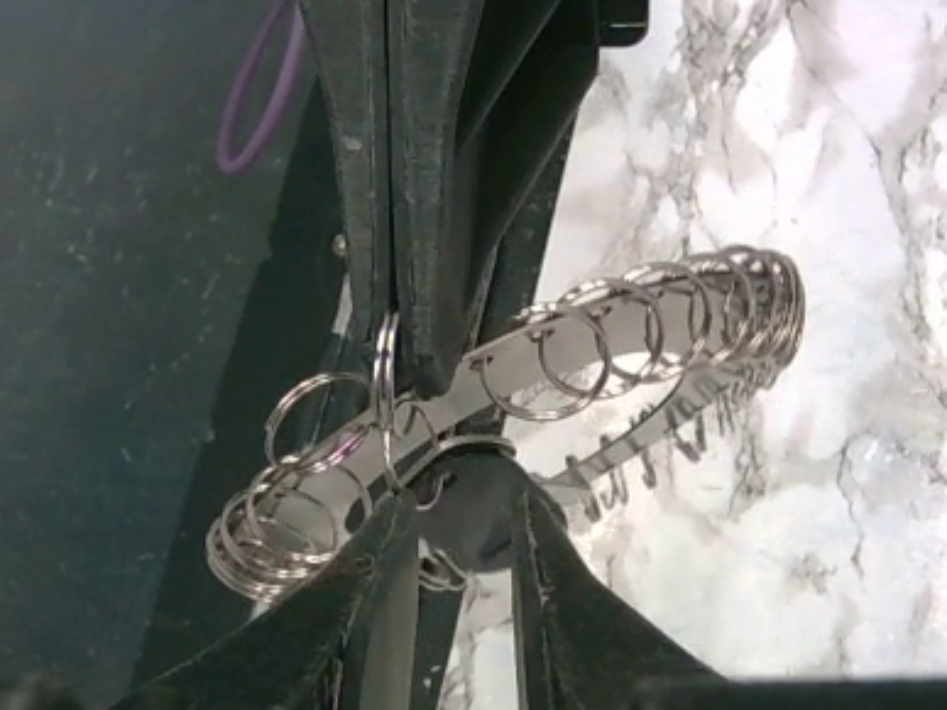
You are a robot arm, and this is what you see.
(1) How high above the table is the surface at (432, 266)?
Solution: 28.0 cm
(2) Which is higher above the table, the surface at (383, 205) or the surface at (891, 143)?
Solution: The surface at (383, 205)
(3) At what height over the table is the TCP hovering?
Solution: 26.0 cm
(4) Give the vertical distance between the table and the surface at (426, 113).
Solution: 29.3 cm
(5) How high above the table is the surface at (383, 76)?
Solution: 29.6 cm
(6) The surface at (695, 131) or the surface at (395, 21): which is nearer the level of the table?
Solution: The surface at (695, 131)
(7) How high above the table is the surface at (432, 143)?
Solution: 29.0 cm
